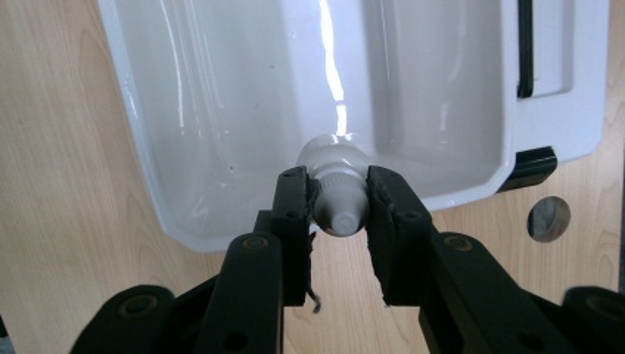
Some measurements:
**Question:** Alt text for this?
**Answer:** A black gripper holds a small pale bottle over a shiny white container on a wooden surface.

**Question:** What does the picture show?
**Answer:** Seen from above, two dark gripper fingers are closed around a whitish bottle with a ridged cap, near the edge of a glossy white tub on a light wood tabletop.

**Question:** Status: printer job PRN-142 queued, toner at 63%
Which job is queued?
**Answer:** The queued job is PRN-142.

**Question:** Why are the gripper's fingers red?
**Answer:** They aren't red; they're black.

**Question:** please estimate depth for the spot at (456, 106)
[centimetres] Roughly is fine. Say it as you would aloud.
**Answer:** twenty centimetres

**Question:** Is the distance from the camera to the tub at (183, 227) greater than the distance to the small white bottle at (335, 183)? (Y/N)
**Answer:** Y

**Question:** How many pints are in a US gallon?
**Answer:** There are 8 pints in a US gallon.

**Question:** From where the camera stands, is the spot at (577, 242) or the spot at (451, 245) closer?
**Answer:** the spot at (451, 245)

